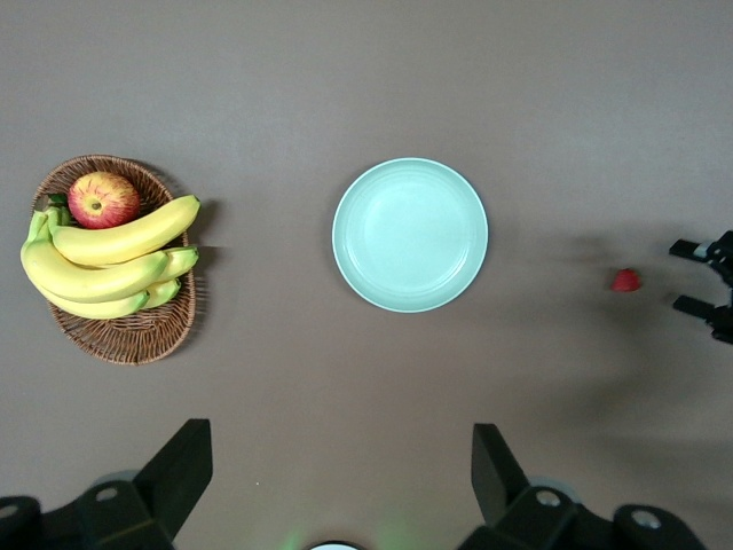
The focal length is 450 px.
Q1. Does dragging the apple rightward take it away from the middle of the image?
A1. No.

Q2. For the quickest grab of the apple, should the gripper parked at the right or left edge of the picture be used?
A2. Left.

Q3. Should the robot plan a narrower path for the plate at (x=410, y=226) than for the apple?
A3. No.

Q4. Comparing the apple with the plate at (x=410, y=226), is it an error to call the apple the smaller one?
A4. No.

